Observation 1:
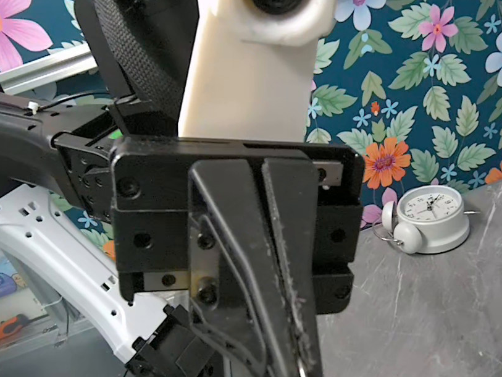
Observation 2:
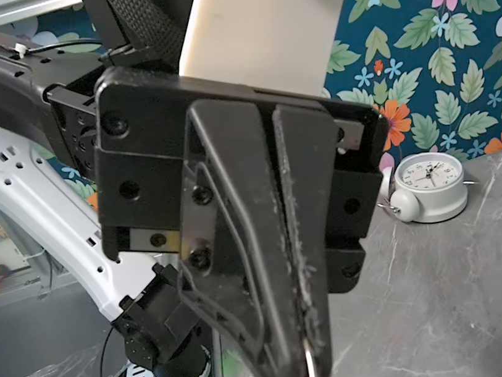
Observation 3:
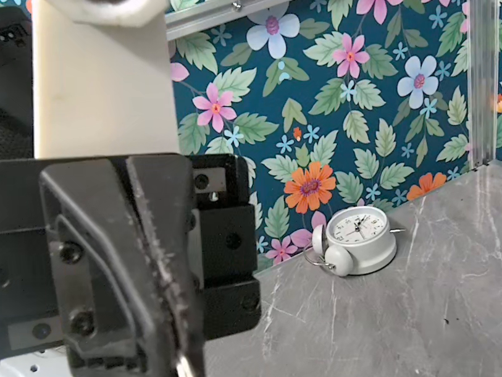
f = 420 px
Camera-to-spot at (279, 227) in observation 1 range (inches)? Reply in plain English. 5 in.
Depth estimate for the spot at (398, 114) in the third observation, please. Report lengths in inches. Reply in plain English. It's 31 in away.
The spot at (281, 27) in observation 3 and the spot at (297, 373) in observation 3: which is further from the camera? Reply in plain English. That would be the spot at (281, 27) in observation 3.
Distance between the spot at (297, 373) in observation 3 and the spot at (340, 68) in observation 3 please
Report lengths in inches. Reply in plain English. Around 19 in, point to point.
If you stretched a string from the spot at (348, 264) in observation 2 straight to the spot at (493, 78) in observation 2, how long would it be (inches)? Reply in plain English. Approximately 29 in.
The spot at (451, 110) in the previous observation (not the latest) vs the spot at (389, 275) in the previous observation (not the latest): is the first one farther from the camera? yes
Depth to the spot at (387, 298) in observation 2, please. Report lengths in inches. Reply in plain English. Approximately 21 in.
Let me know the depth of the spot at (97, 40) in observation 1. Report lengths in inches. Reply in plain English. Looks like 9 in.
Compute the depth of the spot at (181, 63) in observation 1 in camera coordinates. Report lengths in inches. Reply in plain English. The depth is 9 in.
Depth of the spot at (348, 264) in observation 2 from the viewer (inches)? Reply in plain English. Its depth is about 6 in.
